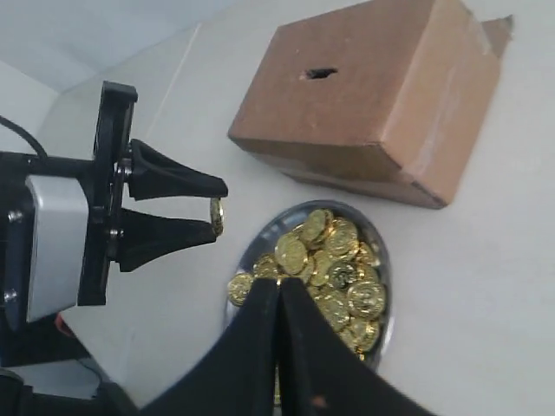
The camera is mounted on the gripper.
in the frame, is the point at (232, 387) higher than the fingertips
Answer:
No.
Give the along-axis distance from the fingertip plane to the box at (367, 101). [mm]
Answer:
198 mm more.
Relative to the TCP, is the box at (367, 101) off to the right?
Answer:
yes
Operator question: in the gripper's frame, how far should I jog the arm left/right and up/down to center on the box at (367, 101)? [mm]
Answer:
Shift 66 mm to the right and 26 mm up.
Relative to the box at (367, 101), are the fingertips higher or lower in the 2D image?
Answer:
The fingertips are lower in the 2D image.
